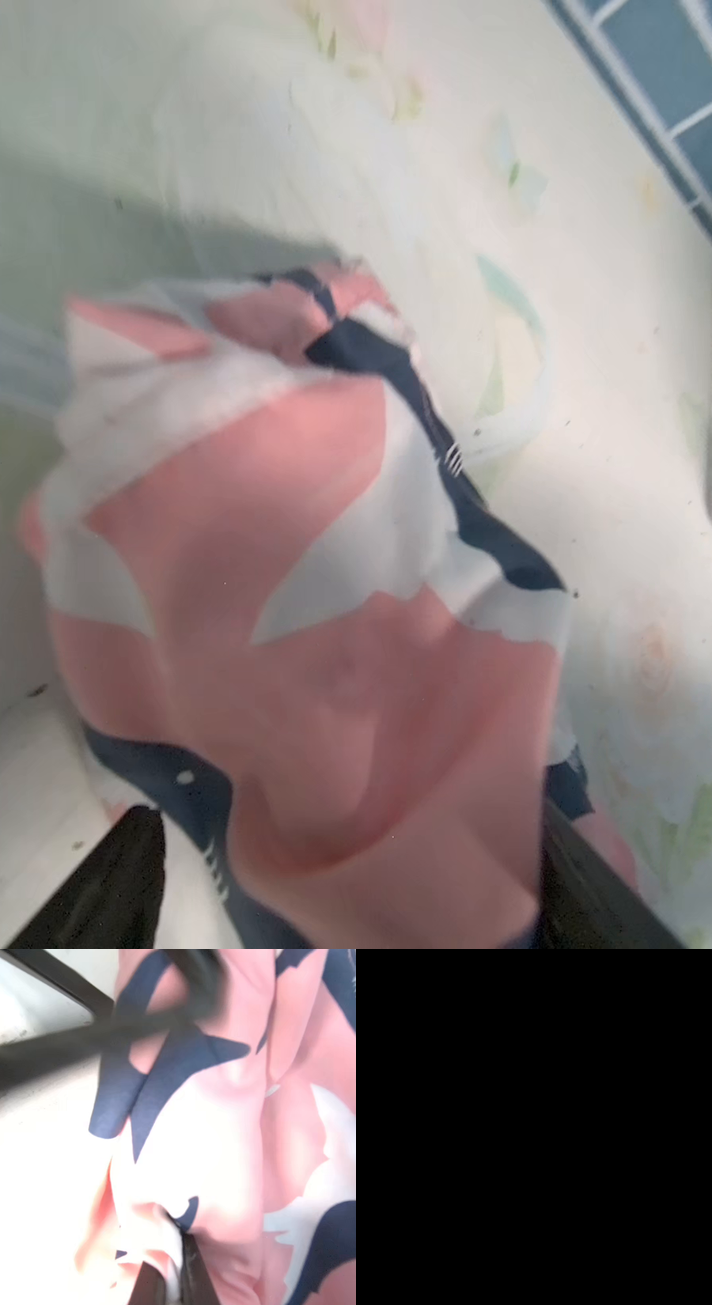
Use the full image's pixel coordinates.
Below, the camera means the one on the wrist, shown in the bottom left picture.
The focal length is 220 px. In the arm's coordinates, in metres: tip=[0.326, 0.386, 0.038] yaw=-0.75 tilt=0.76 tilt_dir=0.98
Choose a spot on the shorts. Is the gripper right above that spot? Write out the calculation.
Shorts: pixel (293, 1123)
Where the gripper would land: (172, 1229)
Gap right in the picture ≈ 0.060 m
Gap up in the picture ≈ 0.047 m
Picture right, in the arm's axes = (cos(yaw), sin(yaw)) = (cos(-0.75), sin(-0.75)) = (0.732, -0.682)
Picture up, in the arm's axes = (-sin(yaw), cos(yaw)) = (0.682, 0.732)
Move = gap right × picture right + gap up × picture up = 0.060 × (0.732, -0.682) + 0.047 × (0.682, 0.732) = (0.076, -0.007) m
Target = tip + move = (0.326, 0.386) + (0.076, -0.007) = (0.402, 0.379) m
Distance to move = √(0.076² + (-0.007)²) = 0.076 m
Lined up (within 0.02 m)? 0.076 ≥ 0.02, so no
